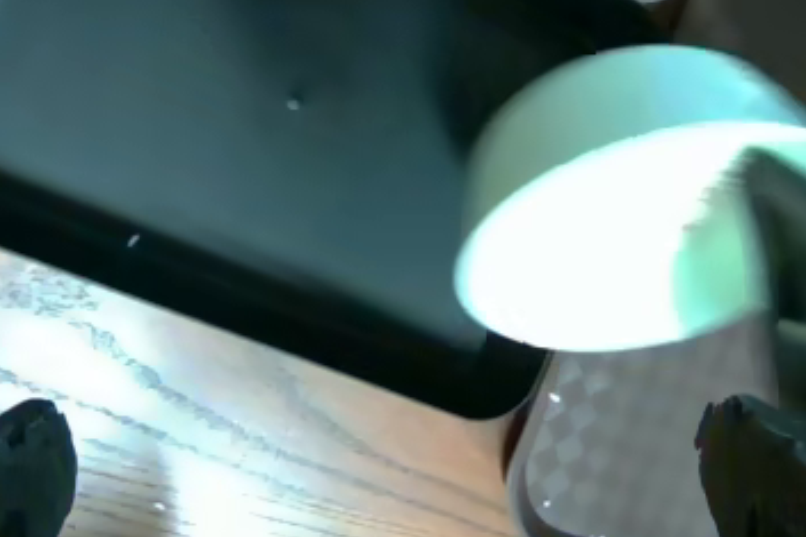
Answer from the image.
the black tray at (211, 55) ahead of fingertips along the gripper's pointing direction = 23.0 centimetres
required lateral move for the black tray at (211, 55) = left
